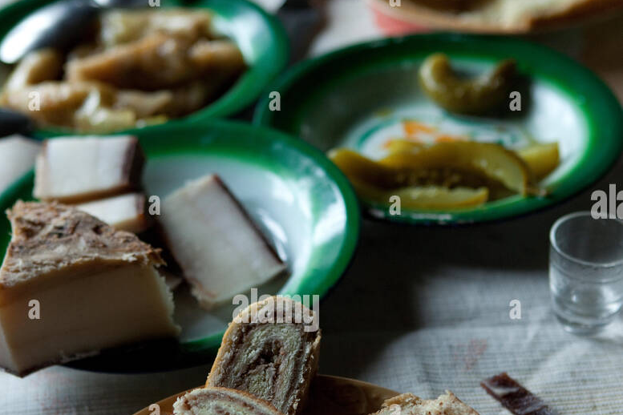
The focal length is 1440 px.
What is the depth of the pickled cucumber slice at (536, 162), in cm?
79.8
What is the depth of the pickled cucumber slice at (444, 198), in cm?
78.2
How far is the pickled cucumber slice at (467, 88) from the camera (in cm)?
85.9
